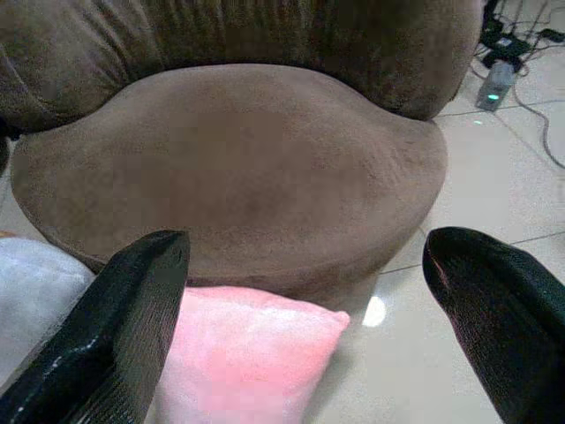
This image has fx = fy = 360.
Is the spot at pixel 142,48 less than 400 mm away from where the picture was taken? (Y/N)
N.
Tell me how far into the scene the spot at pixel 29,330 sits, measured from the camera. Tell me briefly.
About 476 mm from the camera.
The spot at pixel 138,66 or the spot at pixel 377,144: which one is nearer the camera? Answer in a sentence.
The spot at pixel 377,144 is closer to the camera.
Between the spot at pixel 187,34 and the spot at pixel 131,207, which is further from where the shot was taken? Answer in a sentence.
The spot at pixel 187,34 is the farther one.
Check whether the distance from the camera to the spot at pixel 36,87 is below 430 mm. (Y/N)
N.
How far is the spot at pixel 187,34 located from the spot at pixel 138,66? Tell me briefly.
125 mm
